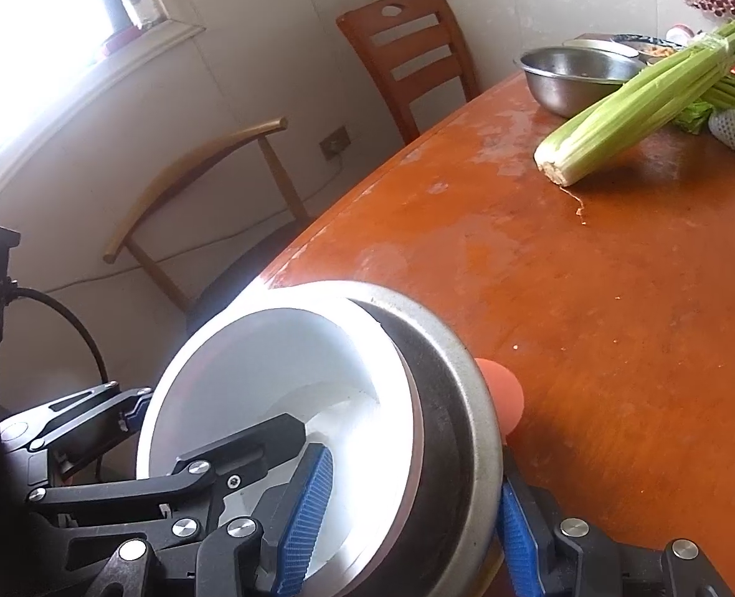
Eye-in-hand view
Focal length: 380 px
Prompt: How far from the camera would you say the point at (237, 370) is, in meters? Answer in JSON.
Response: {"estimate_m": 0.151}

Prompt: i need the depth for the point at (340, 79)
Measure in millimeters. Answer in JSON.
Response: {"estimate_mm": 1077}

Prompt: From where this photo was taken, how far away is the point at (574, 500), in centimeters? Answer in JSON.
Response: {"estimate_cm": 14.0}

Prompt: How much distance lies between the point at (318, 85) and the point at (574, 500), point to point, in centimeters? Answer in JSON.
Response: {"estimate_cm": 118.4}

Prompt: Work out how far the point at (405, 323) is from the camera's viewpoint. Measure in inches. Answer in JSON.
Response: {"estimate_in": 5.3}

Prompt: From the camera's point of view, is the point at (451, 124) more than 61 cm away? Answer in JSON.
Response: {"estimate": false}

